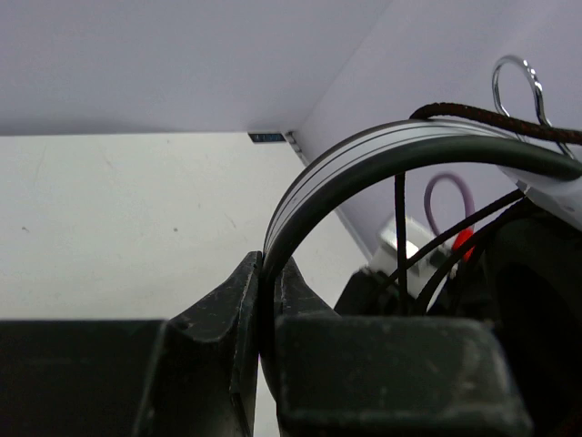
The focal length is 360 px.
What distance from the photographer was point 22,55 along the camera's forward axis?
0.46 meters

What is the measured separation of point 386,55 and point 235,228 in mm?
491

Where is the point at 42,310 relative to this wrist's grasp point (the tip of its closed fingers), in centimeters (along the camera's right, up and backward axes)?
(-29.2, -9.2, -28.4)

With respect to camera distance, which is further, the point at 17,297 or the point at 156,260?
the point at 156,260

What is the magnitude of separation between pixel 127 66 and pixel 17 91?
6.07 inches

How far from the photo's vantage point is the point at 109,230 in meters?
0.54

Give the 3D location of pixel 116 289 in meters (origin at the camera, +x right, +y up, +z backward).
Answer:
(-0.232, -0.094, -0.493)

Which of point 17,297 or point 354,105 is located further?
point 354,105

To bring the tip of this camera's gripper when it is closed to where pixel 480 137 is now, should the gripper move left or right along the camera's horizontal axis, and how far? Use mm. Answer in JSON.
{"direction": "right", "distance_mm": 57}

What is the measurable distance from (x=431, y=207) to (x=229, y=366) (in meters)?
0.76

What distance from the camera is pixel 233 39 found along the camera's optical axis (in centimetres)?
61.2

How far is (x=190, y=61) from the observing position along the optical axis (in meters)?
0.60

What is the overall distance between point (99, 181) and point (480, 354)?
63.1cm

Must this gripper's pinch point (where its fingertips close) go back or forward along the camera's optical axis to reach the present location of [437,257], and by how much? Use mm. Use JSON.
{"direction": "forward", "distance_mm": 119}

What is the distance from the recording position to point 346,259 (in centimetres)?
76.9

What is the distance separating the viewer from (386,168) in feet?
0.31

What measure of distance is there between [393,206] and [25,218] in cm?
68.8

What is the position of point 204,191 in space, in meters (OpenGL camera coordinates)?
(-0.151, 0.057, -0.674)

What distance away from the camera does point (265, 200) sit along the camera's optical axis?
0.74 meters

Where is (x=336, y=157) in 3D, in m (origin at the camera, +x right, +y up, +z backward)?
(0.016, 0.019, -0.107)

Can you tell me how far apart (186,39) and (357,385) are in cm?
63.8

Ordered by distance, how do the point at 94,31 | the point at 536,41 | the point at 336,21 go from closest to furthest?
the point at 94,31, the point at 536,41, the point at 336,21

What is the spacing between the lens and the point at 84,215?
1.734 feet

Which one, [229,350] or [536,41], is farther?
[536,41]

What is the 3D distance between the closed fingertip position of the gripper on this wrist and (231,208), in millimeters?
545

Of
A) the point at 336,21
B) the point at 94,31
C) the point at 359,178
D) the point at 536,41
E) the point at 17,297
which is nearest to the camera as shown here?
the point at 359,178

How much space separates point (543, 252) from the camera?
0.13 m
